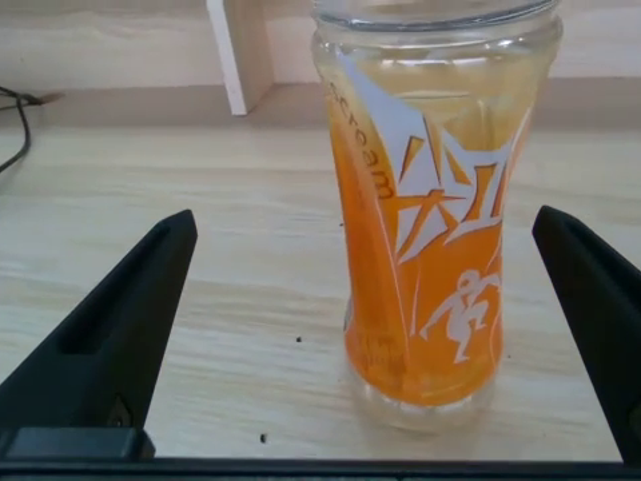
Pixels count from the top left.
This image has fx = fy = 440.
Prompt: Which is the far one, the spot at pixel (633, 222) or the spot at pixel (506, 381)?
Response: spot at pixel (633, 222)

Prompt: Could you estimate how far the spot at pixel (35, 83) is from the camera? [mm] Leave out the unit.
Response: 670

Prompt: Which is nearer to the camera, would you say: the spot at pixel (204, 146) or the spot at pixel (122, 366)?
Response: spot at pixel (122, 366)

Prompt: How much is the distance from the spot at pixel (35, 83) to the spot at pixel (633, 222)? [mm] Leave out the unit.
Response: 779

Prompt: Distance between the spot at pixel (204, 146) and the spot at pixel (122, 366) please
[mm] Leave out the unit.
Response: 386

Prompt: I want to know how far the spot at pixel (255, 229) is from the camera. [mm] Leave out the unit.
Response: 312

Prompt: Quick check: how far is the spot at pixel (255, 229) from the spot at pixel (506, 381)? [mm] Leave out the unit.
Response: 190

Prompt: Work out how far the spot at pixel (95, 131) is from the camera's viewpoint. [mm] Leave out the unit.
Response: 515

